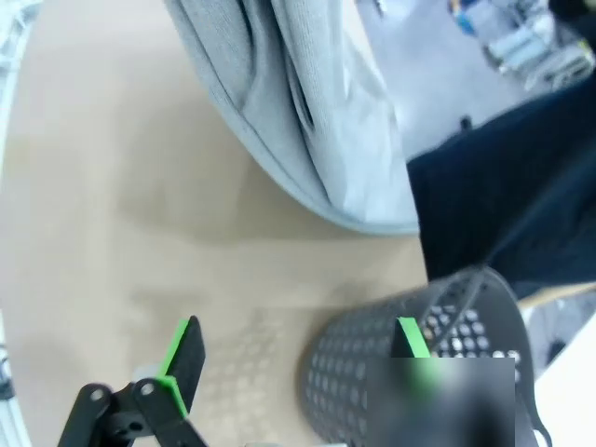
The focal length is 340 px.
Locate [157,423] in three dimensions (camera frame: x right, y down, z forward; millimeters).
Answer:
(-39, 53, 77)

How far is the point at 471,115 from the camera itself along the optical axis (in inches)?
85.11

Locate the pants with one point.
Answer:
[298,112]

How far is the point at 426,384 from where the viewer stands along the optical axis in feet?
0.29

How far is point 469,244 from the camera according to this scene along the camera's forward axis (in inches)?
19.87

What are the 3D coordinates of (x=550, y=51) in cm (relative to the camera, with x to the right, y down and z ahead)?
(231.3, -164.3, 214.3)

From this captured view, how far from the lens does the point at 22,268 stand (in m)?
0.28

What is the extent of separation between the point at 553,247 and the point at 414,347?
44.1 centimetres

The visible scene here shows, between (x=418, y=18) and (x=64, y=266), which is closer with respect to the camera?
(x=64, y=266)

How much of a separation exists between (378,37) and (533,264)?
1985 millimetres

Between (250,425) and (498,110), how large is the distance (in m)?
2.96

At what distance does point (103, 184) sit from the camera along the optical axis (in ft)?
1.13

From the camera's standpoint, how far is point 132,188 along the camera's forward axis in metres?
0.36

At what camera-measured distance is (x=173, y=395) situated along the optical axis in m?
0.09

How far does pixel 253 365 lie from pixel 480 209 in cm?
40.1

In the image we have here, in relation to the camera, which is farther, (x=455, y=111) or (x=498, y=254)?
(x=455, y=111)

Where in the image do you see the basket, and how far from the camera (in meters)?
(345, 372), 0.292 meters

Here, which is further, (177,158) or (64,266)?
(177,158)

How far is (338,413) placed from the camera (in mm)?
281
